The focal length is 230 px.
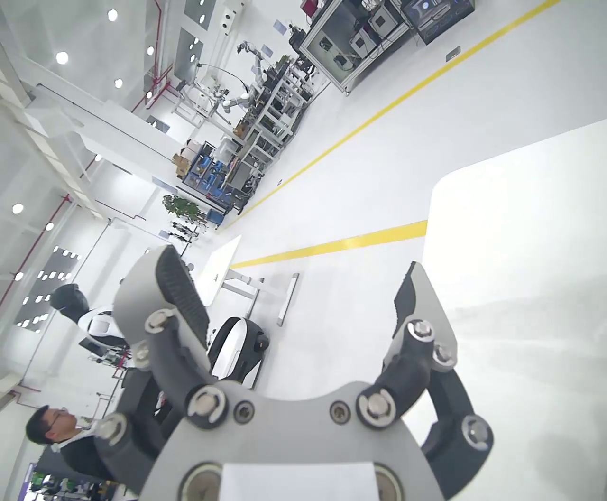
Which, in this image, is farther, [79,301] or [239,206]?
[239,206]

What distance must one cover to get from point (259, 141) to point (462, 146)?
14.003ft

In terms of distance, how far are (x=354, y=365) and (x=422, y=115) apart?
1.762 metres

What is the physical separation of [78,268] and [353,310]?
301.51 inches

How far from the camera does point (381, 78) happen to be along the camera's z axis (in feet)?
7.886

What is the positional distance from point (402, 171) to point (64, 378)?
7384 mm

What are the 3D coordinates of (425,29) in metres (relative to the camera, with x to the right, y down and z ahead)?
(1.179, -2.021, 1.866)

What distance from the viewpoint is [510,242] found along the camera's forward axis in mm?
334

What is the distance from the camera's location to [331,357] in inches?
51.84

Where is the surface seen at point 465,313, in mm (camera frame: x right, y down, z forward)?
(270, 97, 349)

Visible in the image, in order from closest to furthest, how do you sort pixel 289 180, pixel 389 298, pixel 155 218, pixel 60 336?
pixel 389 298, pixel 289 180, pixel 60 336, pixel 155 218

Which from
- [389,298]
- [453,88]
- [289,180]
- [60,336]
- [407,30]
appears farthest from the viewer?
[60,336]

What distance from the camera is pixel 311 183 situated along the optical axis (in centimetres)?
266.8

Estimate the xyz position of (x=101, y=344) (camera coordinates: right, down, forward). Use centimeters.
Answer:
(-119.8, 56.4, 132.9)

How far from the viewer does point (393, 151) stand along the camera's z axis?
1691 mm

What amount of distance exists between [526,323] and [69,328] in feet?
24.002

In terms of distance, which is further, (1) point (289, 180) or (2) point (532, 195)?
(1) point (289, 180)

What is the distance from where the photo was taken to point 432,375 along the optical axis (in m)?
0.081

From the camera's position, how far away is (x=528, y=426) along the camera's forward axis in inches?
9.25

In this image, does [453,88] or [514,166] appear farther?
[453,88]

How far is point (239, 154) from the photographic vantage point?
4994 millimetres

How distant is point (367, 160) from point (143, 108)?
7.350 meters

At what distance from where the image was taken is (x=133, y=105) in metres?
6.132
